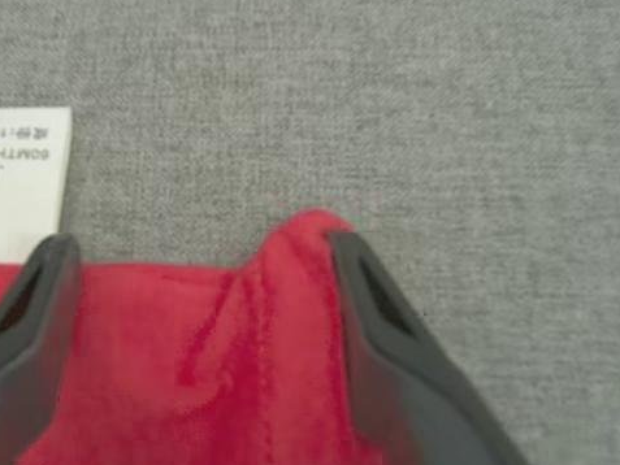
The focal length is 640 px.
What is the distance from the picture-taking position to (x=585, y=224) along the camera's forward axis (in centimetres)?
12.8

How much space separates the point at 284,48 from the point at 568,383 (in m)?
0.078

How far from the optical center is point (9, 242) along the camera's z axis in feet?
0.342

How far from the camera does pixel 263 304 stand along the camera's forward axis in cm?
10.6

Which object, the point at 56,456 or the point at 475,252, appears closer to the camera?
the point at 56,456

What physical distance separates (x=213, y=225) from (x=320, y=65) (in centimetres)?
3.9

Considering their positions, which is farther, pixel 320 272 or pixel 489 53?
pixel 489 53

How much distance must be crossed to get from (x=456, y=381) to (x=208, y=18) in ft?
0.276

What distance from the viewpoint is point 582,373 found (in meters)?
0.120

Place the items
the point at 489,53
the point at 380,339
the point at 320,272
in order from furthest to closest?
the point at 489,53, the point at 320,272, the point at 380,339

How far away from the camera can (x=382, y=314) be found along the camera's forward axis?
0.095 m

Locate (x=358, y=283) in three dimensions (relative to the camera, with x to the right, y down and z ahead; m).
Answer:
(0.007, 0.007, 0.096)

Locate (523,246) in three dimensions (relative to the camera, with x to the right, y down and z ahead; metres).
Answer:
(0.037, 0.002, 0.124)

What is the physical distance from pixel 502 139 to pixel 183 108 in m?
0.060

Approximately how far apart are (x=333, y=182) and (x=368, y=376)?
43 mm

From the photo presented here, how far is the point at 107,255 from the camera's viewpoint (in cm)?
10.9

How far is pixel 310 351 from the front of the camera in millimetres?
103

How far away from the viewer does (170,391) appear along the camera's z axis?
0.101m

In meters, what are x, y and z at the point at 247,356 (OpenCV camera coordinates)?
(-0.010, 0.020, 0.104)

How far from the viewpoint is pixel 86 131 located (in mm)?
115

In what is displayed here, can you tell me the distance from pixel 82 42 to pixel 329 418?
0.274 ft

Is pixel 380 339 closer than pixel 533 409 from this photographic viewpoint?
Yes

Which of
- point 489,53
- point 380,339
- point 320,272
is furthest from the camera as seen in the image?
point 489,53
